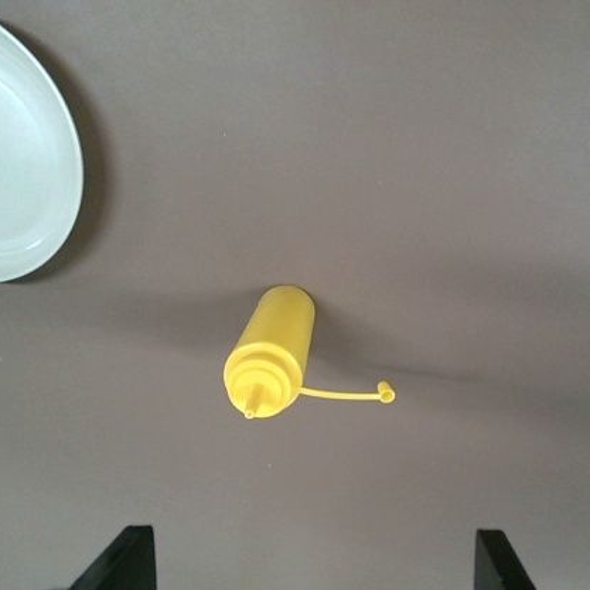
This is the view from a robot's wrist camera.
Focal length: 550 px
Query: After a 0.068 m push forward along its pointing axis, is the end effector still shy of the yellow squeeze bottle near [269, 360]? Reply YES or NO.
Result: YES.
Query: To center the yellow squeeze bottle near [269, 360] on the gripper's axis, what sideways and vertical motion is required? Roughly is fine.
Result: Left: 4 cm, up: 3 cm.
